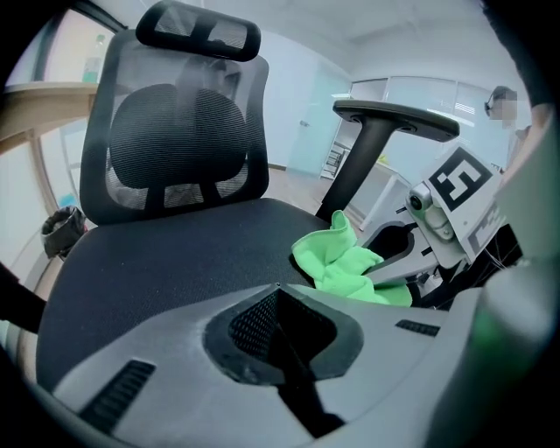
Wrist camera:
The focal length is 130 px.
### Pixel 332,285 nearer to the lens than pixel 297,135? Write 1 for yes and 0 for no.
1

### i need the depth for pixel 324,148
107.8 inches.

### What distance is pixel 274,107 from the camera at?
77.4 inches.

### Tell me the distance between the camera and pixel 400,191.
46.8 inches.

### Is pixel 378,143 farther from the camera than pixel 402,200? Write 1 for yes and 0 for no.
0

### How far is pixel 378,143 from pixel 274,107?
103.2 inches.

